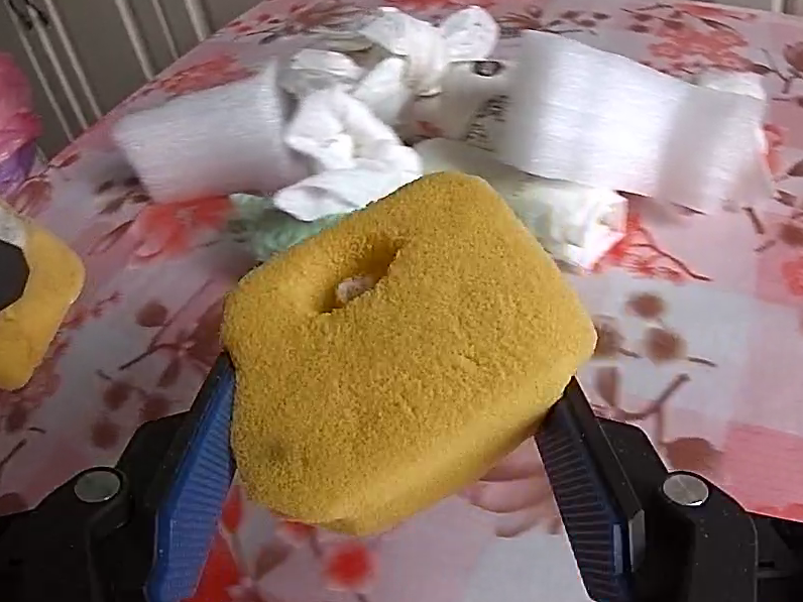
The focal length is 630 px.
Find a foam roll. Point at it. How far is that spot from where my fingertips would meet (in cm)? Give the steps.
Where the fingertips would meet: pixel (393, 388), depth ≈ 12.9 cm
Foam roll: pixel (201, 143), depth ≈ 31.5 cm
Ahead = object depth - fingertip depth = 31.5 - 12.9 = 18.6 cm
Right of the fingertips ≈ -9.9 cm
Down from the fingertips ≈ -7.4 cm
Straight-line distance = √(ahead² + right² + down²) = √(18.6² + (-9.9)² + (-7.4)²) = 22.3 cm
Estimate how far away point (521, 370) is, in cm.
9.7
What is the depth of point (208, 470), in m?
0.088
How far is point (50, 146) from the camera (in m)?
1.277
